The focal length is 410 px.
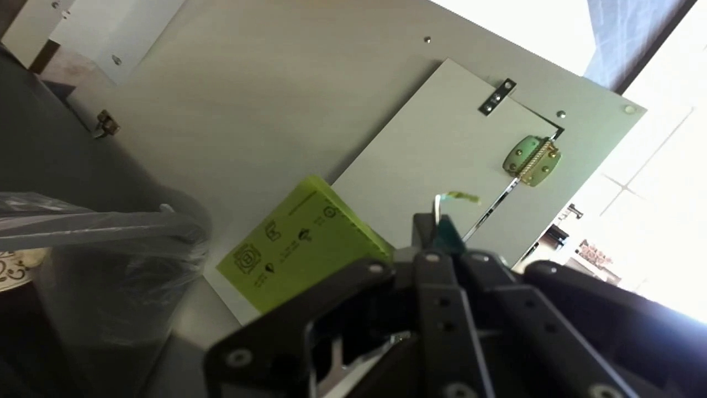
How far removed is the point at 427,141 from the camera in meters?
0.458

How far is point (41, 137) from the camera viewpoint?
468 mm

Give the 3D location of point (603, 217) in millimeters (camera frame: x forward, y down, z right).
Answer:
(3166, 135, 1936)

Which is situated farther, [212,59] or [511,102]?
[212,59]

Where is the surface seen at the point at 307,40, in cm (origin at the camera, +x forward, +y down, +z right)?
(55.7, -21.9, -6.6)

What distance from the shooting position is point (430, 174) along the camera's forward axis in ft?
1.464

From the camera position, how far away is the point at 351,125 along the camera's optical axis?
49.5 cm

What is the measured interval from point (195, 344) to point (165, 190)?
21.0 centimetres

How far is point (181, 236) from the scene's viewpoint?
456mm

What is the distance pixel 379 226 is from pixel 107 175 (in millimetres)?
319

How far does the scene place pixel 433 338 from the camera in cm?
8.5

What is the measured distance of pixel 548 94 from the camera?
1.434 ft

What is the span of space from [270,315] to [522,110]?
415 millimetres

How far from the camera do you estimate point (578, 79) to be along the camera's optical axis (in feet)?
1.418

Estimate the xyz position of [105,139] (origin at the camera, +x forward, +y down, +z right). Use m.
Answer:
(0.619, -0.093, -0.383)

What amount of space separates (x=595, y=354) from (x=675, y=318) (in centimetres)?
3.7

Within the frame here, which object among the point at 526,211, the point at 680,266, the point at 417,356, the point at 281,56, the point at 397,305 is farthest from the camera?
the point at 680,266

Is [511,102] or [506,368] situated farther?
[511,102]

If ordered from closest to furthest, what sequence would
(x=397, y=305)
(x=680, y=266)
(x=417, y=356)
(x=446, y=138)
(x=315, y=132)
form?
(x=417, y=356) < (x=397, y=305) < (x=446, y=138) < (x=315, y=132) < (x=680, y=266)

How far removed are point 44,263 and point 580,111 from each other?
65.4 centimetres

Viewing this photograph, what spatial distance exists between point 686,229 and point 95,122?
3.612 meters

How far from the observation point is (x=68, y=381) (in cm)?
53.7

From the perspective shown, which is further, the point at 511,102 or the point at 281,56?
the point at 281,56
